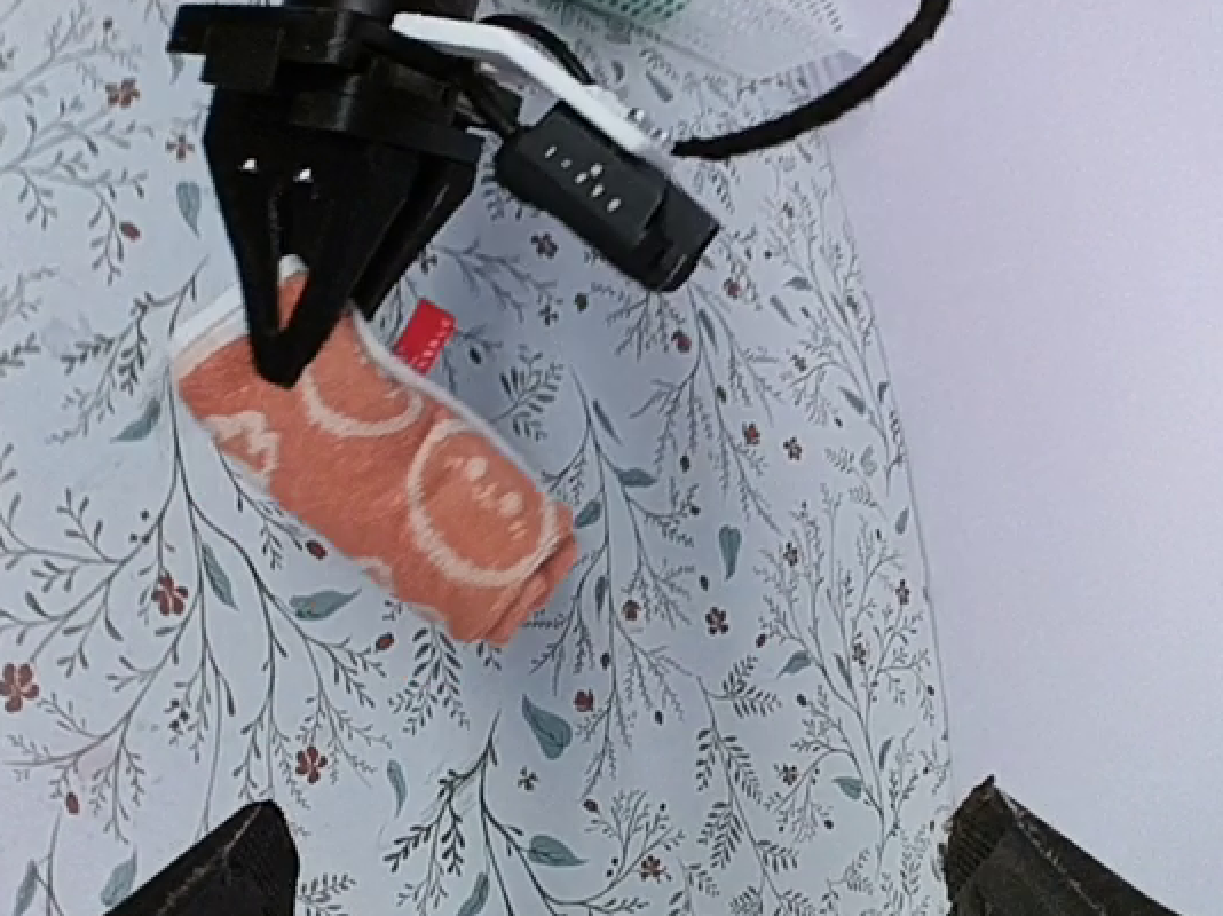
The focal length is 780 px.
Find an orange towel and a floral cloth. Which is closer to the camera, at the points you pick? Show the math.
Orange towel: at (367, 449), depth ≈ 20.9 cm
Floral cloth: at (667, 800), depth ≈ 37.7 cm
Depths: 20.9 < 37.7
Answer: orange towel
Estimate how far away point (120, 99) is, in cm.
30.5
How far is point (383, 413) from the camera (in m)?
0.211
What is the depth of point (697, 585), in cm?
43.0
